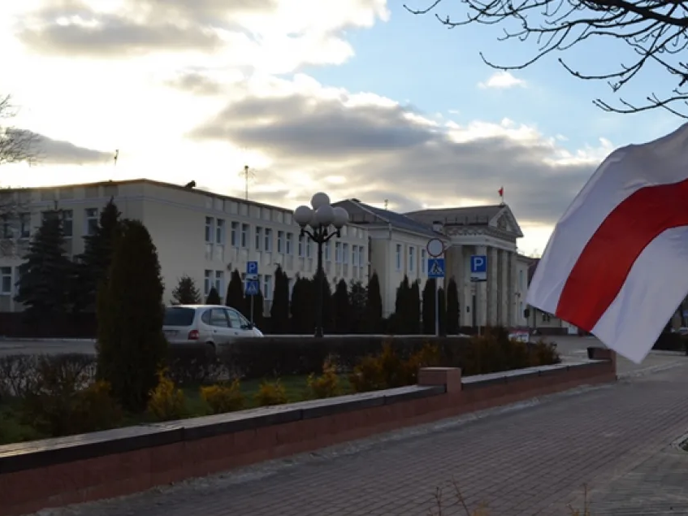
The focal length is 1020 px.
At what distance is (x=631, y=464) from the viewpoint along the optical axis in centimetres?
1095

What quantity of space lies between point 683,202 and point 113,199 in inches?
1951

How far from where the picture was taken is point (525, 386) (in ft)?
60.6

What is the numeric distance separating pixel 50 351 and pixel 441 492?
890 inches

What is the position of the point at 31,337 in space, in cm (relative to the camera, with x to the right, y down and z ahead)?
(-1602, 408, 5232)

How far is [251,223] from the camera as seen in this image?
61.5m

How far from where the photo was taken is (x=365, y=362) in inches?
603

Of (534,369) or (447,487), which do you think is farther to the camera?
(534,369)

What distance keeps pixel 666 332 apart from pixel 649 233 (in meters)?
58.9

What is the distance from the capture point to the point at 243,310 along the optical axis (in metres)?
55.2

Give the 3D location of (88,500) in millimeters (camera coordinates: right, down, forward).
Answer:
(-1960, 1861, 7821)

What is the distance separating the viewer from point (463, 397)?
50.7 feet

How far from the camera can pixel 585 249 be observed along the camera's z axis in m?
4.44

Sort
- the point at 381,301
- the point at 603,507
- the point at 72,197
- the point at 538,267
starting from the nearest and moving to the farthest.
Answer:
the point at 538,267, the point at 603,507, the point at 72,197, the point at 381,301

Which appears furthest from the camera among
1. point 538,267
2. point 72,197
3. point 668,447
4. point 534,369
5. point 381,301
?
point 381,301

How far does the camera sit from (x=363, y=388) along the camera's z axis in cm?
1505

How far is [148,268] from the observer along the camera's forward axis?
11.9m

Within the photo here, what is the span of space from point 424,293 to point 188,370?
56.2 meters

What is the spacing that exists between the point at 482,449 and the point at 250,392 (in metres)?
4.63

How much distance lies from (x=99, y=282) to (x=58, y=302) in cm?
4265

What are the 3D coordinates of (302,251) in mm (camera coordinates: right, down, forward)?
(-2771, -434, 68156)

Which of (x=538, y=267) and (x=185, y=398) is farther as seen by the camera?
(x=185, y=398)

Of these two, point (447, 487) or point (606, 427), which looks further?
point (606, 427)
